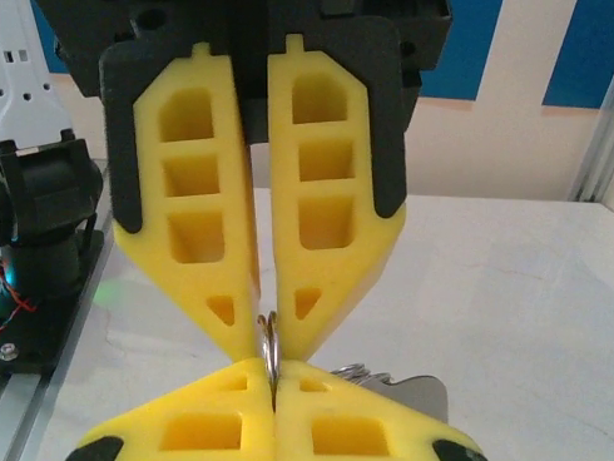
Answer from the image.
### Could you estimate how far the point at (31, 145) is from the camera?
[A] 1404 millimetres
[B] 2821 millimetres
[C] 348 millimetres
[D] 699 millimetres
C

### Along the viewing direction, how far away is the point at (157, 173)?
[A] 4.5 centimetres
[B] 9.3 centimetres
B

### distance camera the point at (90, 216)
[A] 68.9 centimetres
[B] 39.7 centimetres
B

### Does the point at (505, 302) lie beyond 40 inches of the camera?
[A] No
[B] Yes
A

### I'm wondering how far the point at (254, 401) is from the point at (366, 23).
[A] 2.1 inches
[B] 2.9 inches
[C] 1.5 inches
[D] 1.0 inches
B

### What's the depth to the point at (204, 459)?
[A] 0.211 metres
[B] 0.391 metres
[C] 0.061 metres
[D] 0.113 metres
C

